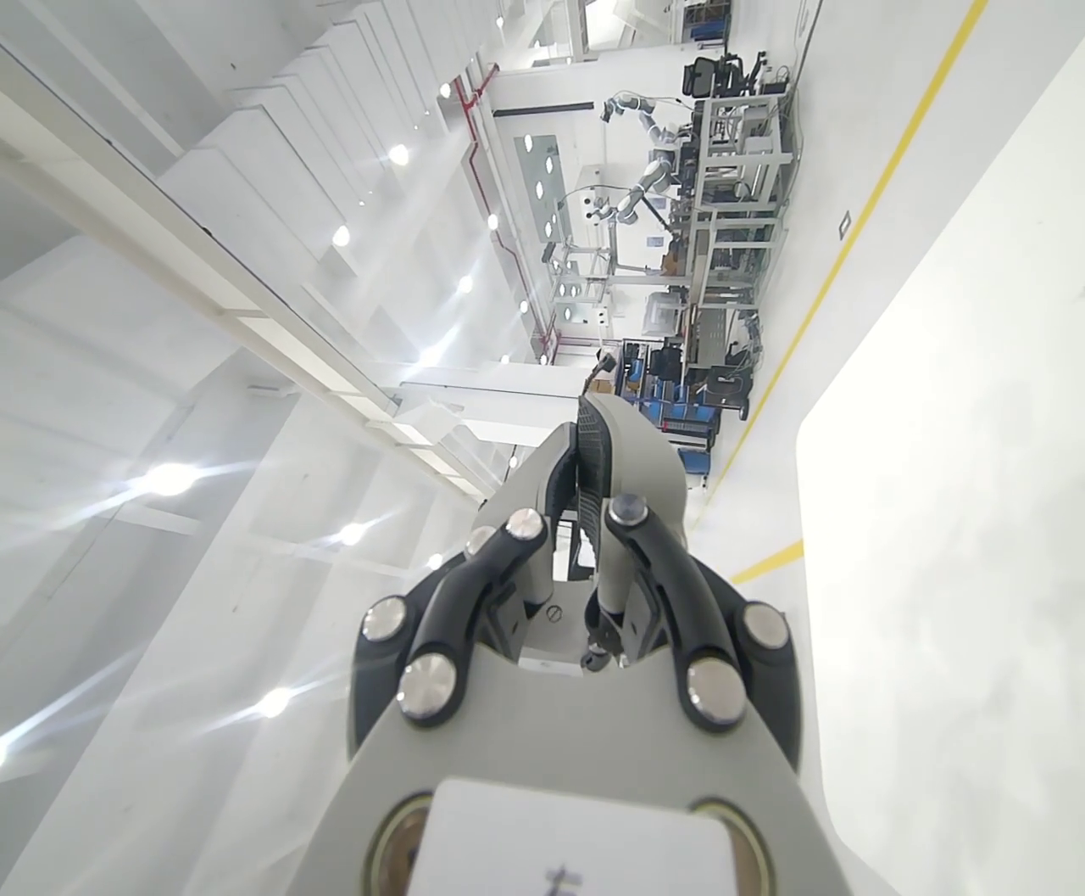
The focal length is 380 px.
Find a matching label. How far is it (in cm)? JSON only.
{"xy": [586, 836], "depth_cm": 4.5}
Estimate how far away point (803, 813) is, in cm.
4.9
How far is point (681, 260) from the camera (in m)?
4.296
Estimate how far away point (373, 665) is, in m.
0.066
